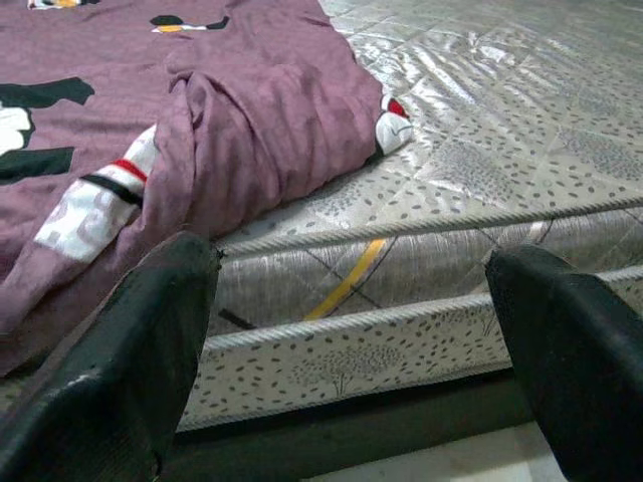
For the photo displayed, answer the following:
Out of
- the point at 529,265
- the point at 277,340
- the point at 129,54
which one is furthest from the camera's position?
the point at 129,54

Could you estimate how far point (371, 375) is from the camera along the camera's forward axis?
40.1cm

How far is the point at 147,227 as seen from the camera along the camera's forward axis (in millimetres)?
241

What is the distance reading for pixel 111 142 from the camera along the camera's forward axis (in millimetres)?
375

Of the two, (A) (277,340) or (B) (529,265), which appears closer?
(B) (529,265)

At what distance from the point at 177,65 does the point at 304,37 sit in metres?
0.318

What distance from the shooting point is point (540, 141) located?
1.484 ft

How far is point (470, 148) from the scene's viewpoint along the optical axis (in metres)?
0.439

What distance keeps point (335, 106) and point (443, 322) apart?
0.219m

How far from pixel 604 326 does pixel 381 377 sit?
368 millimetres

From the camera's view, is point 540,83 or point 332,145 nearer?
point 332,145

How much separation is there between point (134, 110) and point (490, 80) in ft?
1.546

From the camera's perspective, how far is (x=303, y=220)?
0.339 m

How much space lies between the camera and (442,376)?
43.8 cm

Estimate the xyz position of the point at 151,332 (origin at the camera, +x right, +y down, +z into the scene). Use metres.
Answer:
(-0.026, 0.014, 0.063)

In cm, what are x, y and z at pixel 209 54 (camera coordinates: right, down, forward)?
(-10.9, -17.7, 39.2)

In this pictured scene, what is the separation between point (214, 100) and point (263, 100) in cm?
4.5

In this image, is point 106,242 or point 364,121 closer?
point 106,242

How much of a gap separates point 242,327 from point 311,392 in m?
0.122

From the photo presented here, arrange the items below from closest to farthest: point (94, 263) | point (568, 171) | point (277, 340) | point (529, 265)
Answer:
1. point (529, 265)
2. point (94, 263)
3. point (277, 340)
4. point (568, 171)

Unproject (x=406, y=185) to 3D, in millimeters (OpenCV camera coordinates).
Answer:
(79, -50, 385)

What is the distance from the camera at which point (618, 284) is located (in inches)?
15.06

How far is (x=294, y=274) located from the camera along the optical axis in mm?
317
